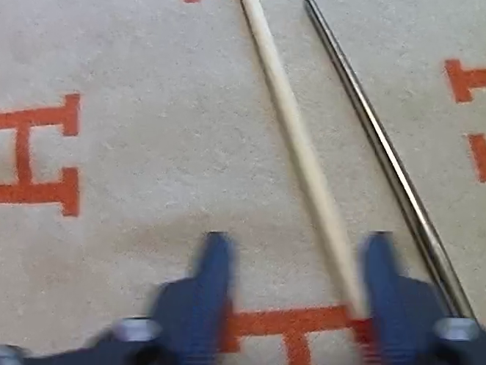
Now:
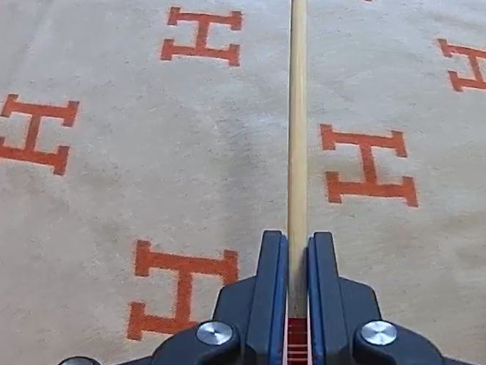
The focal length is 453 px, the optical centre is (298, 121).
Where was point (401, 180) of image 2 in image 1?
[61, 174]
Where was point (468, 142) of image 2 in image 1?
[187, 88]
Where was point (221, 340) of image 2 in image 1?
on the gripper
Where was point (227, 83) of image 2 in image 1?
out of view
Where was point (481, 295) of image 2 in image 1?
hidden
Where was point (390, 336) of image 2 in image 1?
on the gripper
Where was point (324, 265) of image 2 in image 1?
on the gripper
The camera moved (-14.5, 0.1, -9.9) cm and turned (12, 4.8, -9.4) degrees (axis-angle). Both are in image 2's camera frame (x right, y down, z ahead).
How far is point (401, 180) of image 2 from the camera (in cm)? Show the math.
Match in image 1: (61, 174)
Lens distortion: too large to triangulate
Estimated depth ≈ 22.2 cm
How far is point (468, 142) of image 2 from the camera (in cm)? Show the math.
Match in image 1: (187, 88)
Lens distortion: too large to triangulate
Estimated depth ≈ 24.2 cm
